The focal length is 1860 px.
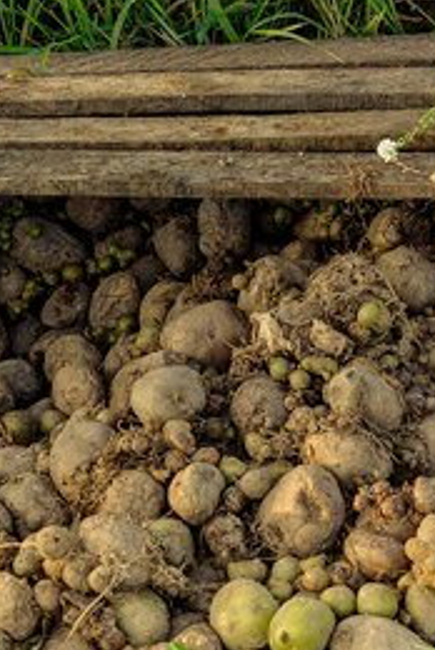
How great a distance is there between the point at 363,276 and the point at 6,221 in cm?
72

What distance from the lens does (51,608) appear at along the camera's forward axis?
8.89 ft

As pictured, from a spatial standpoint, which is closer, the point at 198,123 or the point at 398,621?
the point at 398,621

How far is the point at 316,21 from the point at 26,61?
0.54 meters

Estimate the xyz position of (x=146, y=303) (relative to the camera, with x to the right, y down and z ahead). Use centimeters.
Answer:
(-12, -4, 313)

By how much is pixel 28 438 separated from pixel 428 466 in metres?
0.69

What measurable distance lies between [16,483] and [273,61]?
2.89 ft

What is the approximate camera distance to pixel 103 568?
8.77 ft

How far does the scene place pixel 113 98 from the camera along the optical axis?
10.5 feet

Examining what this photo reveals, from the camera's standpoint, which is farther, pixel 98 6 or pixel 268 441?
pixel 98 6

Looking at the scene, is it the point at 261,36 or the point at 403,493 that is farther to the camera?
the point at 261,36

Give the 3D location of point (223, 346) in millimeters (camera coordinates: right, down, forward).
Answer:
(10, 34, 2959)

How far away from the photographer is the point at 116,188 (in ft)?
9.91

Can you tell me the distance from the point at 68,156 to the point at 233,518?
0.71 metres

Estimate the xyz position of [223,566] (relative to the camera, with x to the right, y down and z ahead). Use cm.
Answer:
(1, 36, 275)

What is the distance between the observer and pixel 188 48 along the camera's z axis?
10.9 feet

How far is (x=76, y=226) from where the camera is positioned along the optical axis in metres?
3.32

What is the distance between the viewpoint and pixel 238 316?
300 centimetres

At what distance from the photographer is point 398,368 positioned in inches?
113

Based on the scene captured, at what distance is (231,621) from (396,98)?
970mm

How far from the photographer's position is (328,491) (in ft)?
8.84
